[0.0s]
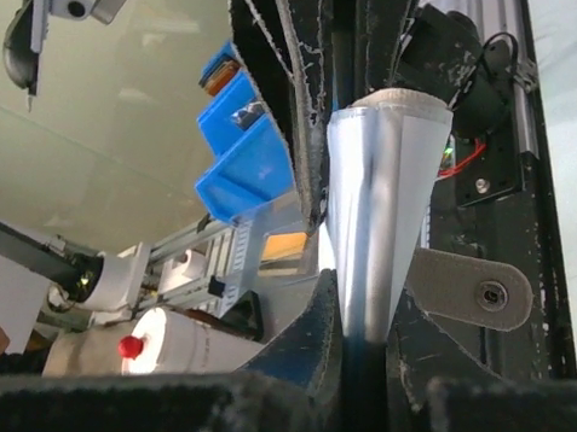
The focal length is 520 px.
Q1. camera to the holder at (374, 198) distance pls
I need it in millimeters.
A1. 98mm

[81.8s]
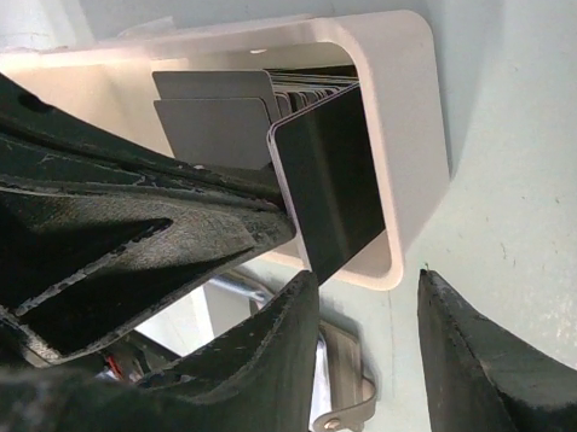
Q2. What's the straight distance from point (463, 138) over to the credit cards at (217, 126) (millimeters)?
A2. 113mm

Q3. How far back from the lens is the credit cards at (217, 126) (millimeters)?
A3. 250mm

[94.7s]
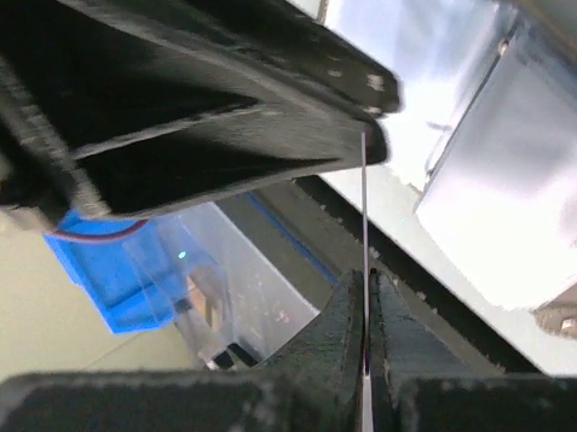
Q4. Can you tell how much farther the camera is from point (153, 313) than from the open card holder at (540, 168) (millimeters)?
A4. 621mm

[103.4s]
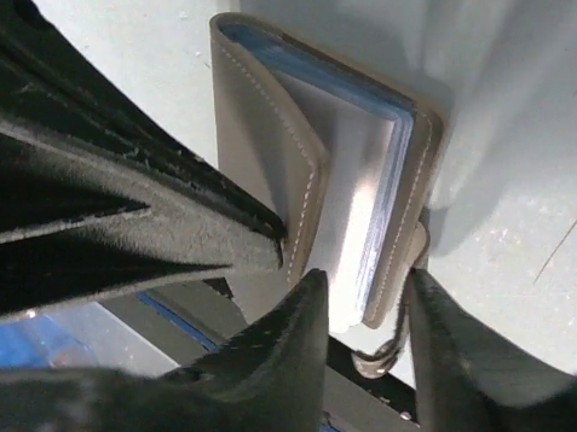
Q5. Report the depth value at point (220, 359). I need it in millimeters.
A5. 86mm

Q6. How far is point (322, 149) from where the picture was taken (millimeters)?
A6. 131mm

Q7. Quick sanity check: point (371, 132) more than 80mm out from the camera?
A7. yes

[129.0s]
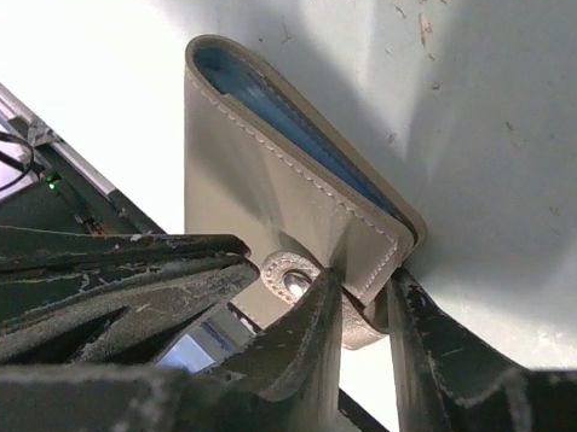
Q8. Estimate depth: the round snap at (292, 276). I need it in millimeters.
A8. 159mm

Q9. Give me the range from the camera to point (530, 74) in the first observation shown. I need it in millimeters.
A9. 518mm

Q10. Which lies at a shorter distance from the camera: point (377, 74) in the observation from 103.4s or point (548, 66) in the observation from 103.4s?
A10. point (548, 66) in the observation from 103.4s

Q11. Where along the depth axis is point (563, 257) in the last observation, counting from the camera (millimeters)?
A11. 95mm

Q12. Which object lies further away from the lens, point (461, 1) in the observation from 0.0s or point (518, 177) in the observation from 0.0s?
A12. point (461, 1) in the observation from 0.0s

